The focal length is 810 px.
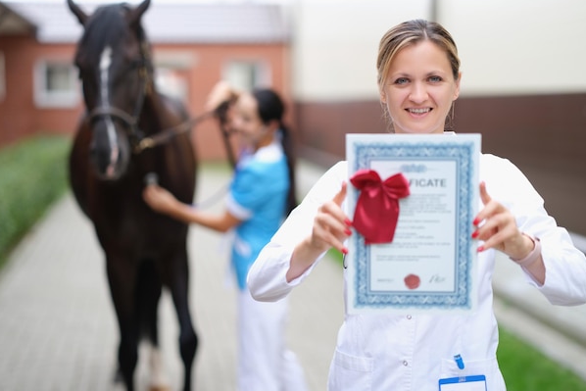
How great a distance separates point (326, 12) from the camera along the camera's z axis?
60.0 feet

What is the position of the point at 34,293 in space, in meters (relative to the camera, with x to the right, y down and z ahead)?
(-2.58, 0.98, 8.15)

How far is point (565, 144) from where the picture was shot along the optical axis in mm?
6612

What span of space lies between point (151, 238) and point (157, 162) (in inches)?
16.8

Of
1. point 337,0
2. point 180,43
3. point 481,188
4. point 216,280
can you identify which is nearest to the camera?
point 481,188

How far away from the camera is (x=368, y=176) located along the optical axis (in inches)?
66.8

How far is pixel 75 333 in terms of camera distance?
22.0ft

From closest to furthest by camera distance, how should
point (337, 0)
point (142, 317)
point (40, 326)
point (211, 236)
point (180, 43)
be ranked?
point (142, 317) → point (40, 326) → point (211, 236) → point (337, 0) → point (180, 43)

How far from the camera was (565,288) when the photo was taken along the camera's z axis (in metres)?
1.83

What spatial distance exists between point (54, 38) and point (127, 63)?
22.9 metres

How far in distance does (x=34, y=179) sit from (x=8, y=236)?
11.4ft

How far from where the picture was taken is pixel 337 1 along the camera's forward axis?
16.7 m

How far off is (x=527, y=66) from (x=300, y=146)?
15.4 metres

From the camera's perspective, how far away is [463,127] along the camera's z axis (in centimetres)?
920

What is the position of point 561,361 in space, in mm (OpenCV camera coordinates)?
(1743, 1077, 5288)

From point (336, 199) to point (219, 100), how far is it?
3.43 metres

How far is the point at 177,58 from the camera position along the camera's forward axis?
2664 centimetres

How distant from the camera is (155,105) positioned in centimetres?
460

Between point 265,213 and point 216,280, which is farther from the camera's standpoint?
point 216,280

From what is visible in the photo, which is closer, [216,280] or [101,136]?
[101,136]

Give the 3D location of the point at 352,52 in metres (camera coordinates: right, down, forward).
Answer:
(1.12, -2.69, 15.32)

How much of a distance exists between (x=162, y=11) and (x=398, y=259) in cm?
2780

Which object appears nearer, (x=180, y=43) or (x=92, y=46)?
(x=92, y=46)
